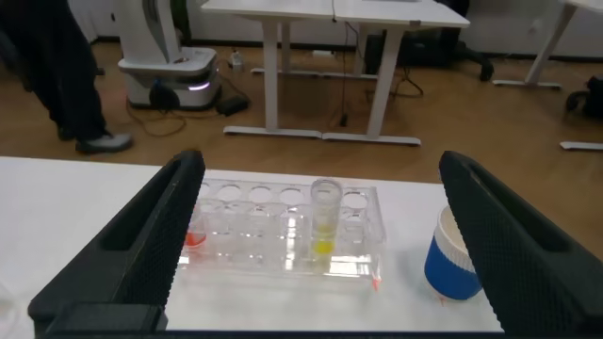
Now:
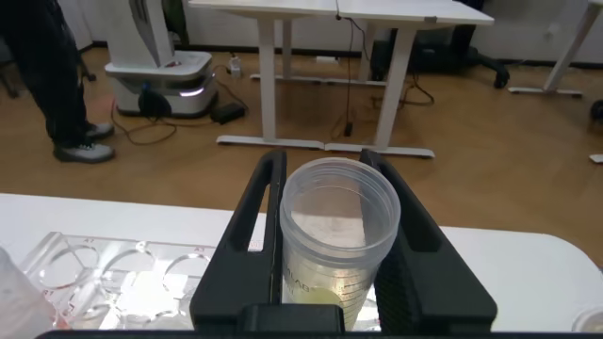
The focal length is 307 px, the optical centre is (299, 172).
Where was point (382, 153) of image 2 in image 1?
[375, 142]
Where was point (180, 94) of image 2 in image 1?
[188, 88]
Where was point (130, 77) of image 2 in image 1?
[142, 73]
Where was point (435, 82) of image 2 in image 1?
[425, 75]
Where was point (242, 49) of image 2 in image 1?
[241, 43]
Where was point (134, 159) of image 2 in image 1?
[149, 148]
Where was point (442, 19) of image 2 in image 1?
[425, 22]
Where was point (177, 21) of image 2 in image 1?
[181, 18]
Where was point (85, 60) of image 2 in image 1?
[95, 56]
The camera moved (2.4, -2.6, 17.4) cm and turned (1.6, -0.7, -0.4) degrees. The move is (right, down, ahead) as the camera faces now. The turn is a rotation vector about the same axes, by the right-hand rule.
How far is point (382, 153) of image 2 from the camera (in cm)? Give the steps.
Match in image 1: (375, 142)
Lens distortion: small
With the camera's turn undone = (375, 142) rotated by (-1.6, 0.7, 0.4) degrees = (379, 151)
Shift in x = 379 − 382 = -3 px, too small to triangulate
Depth by eye ≈ 164.8 cm
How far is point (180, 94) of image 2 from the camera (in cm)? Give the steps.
Match in image 1: (188, 88)
Lens distortion: small
With the camera's turn undone = (188, 88) rotated by (-1.6, 0.7, 0.4) degrees = (194, 97)
Shift in x = 194 − 180 = 14 px
Pixels from centre = 194 − 299 = -105 px
Depth = (focal length × move right − pixels from centre × move ahead) / shift = (307 × 2.4 − (-105) × 17.4) / 14 = (736.8 − (-1827)) / 14 = 2563.8 / 14 = 183.1 cm
